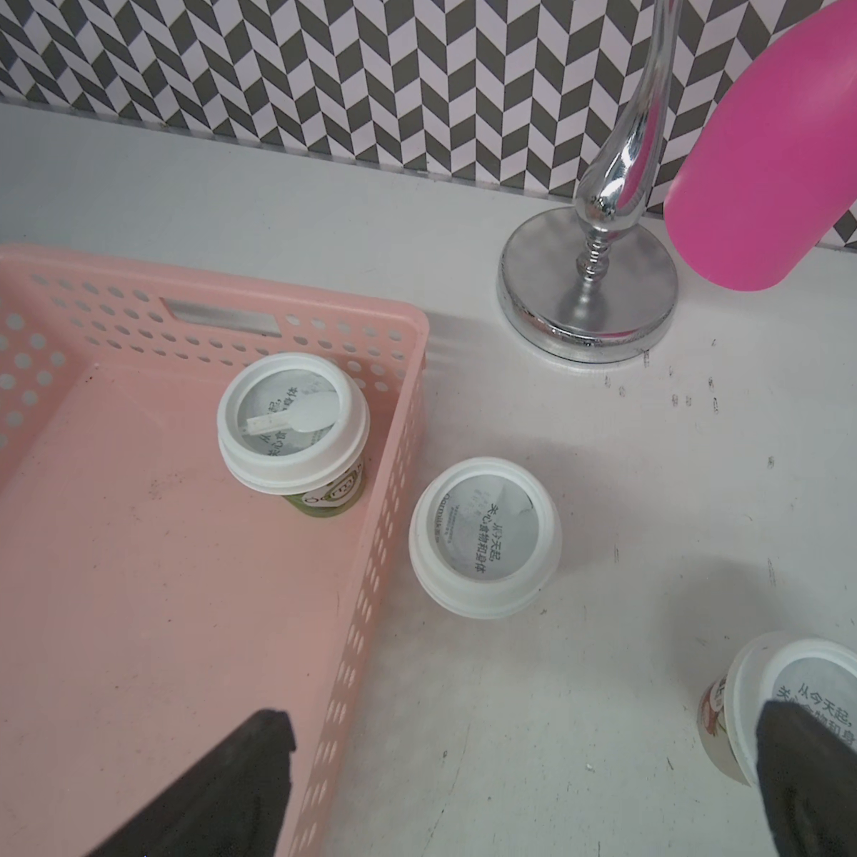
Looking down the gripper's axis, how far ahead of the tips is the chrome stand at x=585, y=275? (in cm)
around 34 centimeters
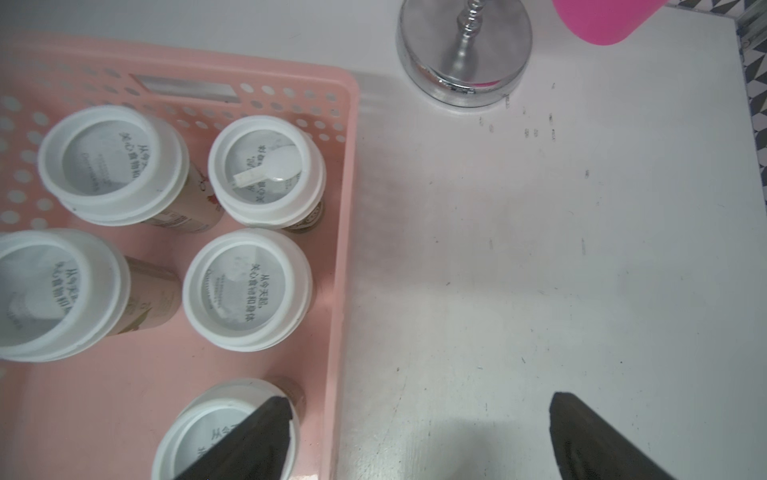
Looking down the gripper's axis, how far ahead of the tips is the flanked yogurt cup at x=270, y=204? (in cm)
around 10 centimeters
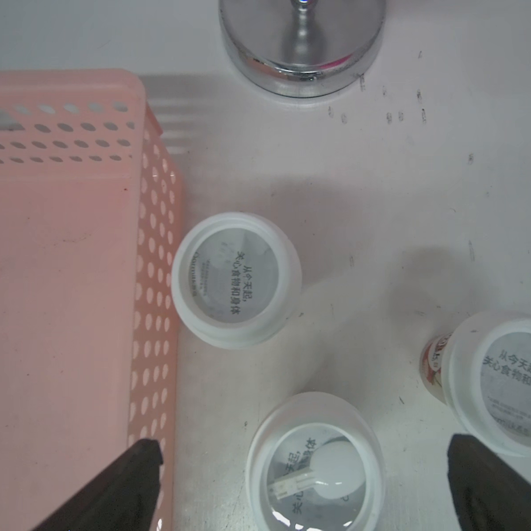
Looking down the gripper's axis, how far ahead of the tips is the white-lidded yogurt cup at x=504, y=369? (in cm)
around 6 centimeters
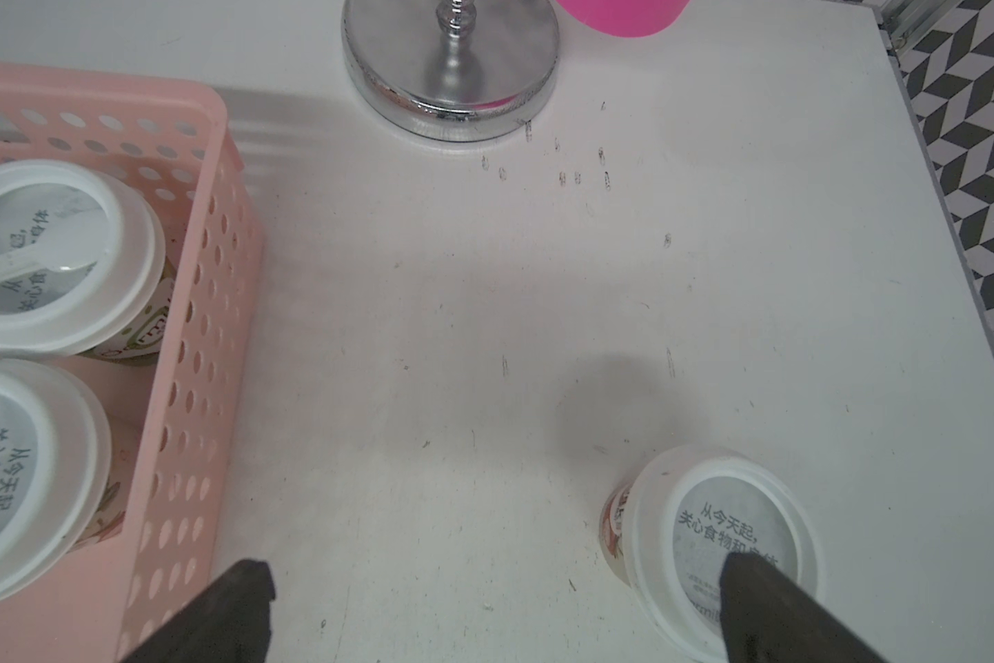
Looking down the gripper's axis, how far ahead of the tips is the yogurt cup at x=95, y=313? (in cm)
around 9 centimeters
